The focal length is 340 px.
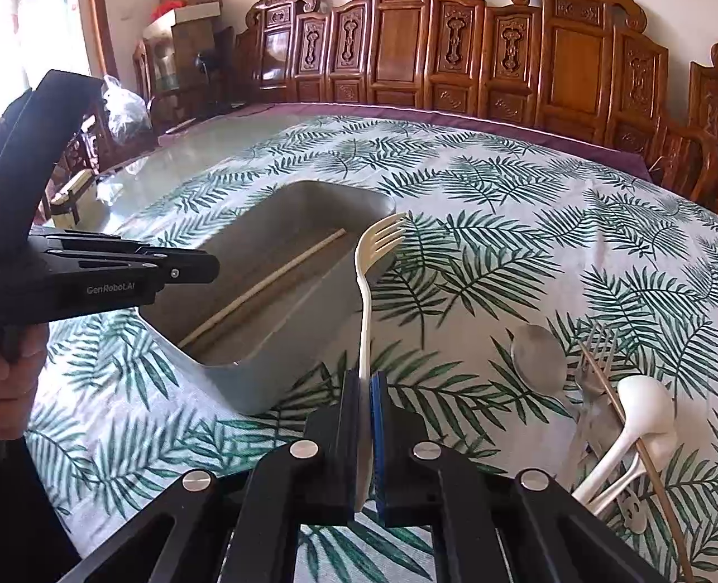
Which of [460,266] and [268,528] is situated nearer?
[268,528]

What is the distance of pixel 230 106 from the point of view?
1648 millimetres

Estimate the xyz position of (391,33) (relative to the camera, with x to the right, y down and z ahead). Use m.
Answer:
(0.130, -1.070, 1.124)

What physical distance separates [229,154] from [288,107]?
1020 mm

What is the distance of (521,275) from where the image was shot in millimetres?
281

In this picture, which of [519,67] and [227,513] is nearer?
[227,513]

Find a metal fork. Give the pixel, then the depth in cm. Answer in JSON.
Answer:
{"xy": [593, 385], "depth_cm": 19.0}

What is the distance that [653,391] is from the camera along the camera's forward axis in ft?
0.499

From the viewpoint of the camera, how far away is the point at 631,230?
1.076ft

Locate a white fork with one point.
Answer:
[367, 284]

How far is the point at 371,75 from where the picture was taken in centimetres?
126.1

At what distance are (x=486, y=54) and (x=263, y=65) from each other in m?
1.178

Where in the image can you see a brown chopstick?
[654,479]

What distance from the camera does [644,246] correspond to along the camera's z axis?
0.996 ft

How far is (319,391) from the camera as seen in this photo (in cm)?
21.5

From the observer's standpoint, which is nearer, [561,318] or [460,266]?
[561,318]

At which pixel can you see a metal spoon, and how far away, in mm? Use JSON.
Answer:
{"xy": [537, 357], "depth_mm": 214}

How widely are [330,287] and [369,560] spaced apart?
6.45 inches

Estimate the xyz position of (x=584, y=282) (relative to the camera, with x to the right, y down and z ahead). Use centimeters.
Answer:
(20.7, -0.9, 26.8)

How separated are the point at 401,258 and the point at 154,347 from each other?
0.761 ft

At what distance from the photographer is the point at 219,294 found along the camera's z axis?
28.3cm
